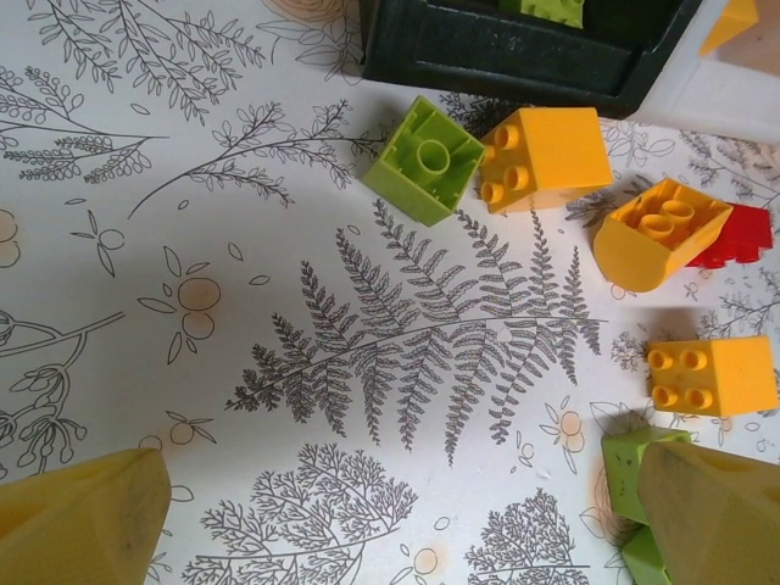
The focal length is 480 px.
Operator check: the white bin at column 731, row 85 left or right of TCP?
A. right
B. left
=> A. right
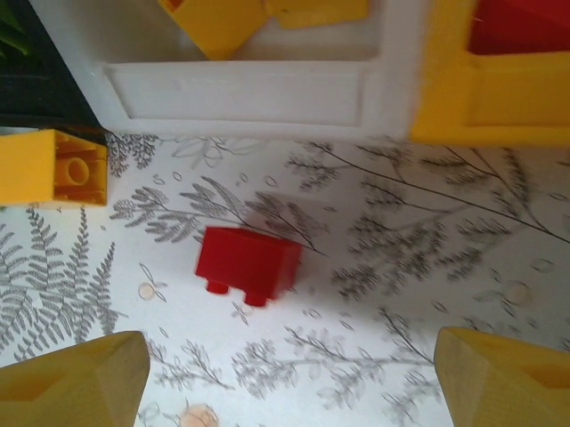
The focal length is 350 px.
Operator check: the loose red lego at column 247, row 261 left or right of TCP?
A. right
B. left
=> B. left
